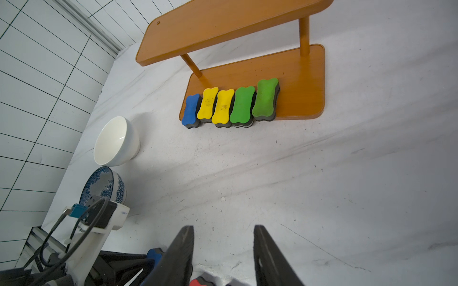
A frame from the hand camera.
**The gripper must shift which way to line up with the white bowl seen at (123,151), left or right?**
left

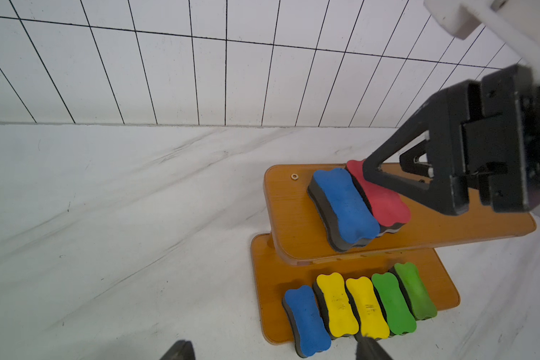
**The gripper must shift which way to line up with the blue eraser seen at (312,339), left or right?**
right

